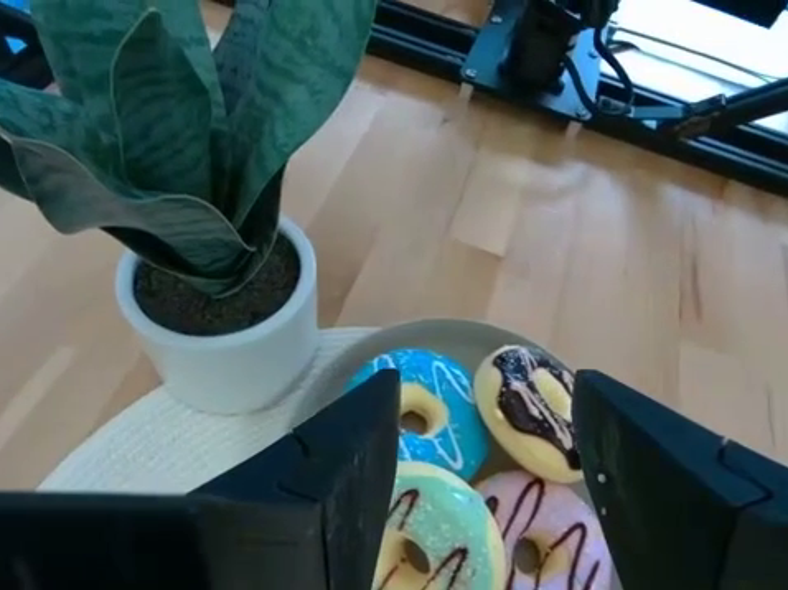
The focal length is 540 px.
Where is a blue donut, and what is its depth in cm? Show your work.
Position in the image: (449, 445)
Edges: (388, 352), (474, 473)
Apparent size = √((474 − 388)² + (473 − 352)²) = 148 px
Real size ≈ 8.3 cm
Depth = focal length × real size / apparent size = 540 × 8.3 / 148 = 30.3 cm
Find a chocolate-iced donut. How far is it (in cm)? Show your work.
Position in the image: (523, 381)
Edges: (520, 346), (531, 472)
Apparent size = √((531 − 520)² + (472 − 346)²) = 126 px
Real size ≈ 7.2 cm
Depth = focal length × real size / apparent size = 540 × 7.2 / 126 = 30.9 cm
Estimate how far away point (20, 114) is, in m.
0.16
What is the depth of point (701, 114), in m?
0.48
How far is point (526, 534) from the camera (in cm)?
26.9
